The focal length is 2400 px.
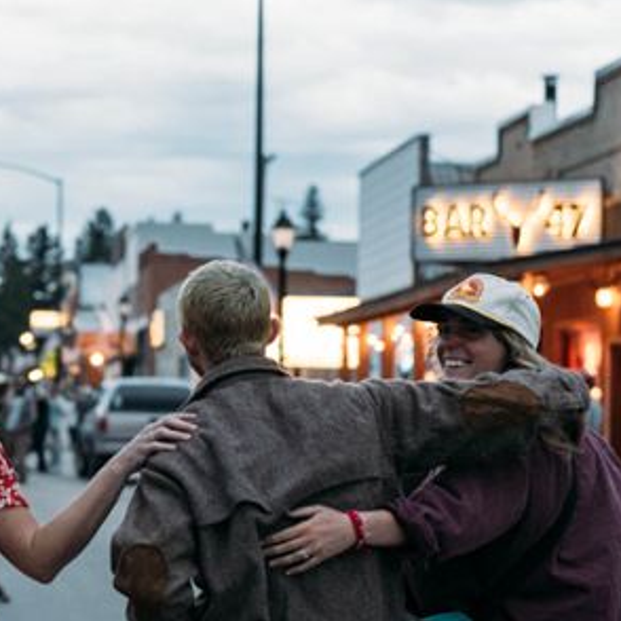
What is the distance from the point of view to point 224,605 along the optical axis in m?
4.51

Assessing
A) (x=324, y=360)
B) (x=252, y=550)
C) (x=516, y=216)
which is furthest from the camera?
(x=324, y=360)

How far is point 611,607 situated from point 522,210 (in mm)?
29066

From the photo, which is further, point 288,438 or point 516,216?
point 516,216

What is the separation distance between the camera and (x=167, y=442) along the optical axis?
14.8 ft

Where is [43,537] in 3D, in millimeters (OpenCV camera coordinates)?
(-537, 456, 4820)

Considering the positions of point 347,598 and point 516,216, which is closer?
point 347,598

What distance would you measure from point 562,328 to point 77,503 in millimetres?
31253

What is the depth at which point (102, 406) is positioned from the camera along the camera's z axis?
1533 inches

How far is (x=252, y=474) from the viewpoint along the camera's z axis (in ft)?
14.8

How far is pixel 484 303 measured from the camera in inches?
199

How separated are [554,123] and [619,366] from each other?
5938 mm

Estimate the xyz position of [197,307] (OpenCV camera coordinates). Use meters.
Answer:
(-0.22, -0.01, 4.69)

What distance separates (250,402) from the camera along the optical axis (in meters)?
4.58

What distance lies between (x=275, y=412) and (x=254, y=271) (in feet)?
0.99

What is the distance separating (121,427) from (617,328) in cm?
906

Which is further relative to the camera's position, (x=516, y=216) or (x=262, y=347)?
(x=516, y=216)

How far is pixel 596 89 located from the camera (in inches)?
1376

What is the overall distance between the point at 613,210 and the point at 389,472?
1139 inches

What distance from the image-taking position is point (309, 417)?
4591mm

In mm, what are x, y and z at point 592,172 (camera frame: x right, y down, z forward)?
(4099, -2016, 35110)

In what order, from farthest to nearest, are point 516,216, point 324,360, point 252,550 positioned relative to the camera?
point 324,360, point 516,216, point 252,550
